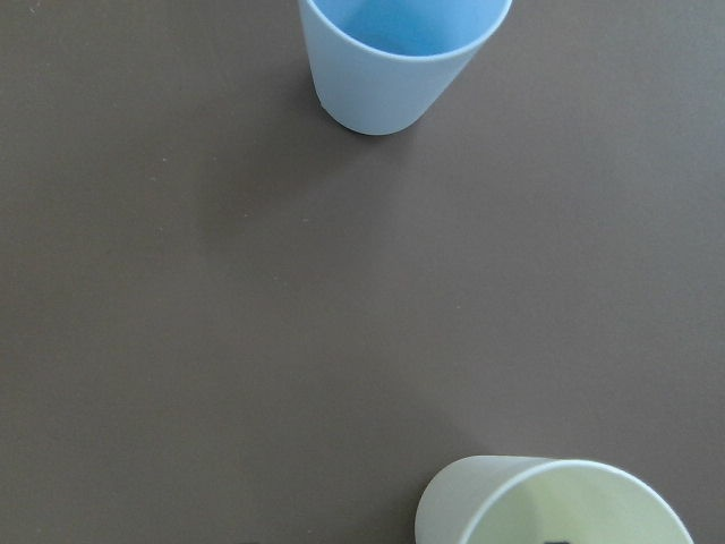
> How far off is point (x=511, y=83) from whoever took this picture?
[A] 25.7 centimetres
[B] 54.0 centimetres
A
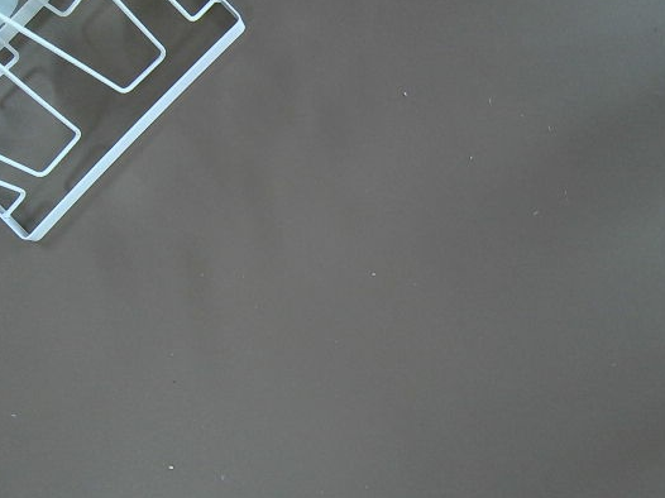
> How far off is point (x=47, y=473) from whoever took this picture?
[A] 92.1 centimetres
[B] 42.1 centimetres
B
